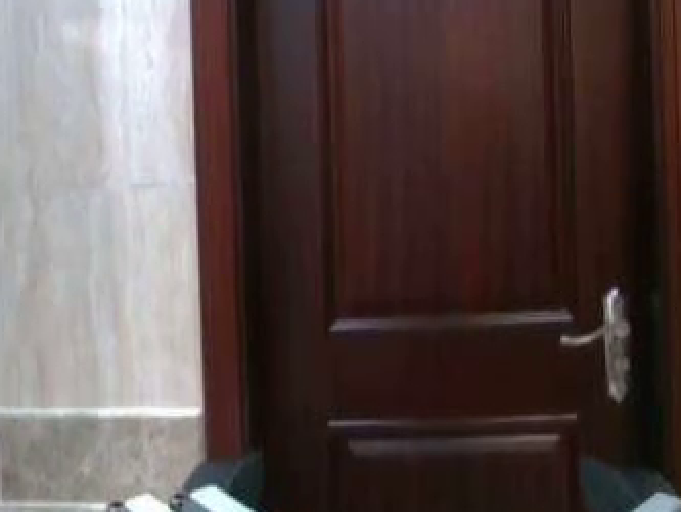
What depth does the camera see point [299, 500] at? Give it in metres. 1.232m.
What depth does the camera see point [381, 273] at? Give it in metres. 1.208m.
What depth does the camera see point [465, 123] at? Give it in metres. 1.184m.
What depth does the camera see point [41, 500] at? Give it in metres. 1.176m.
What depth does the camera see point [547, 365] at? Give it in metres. 1.165m.
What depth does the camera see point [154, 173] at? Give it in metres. 1.173m.
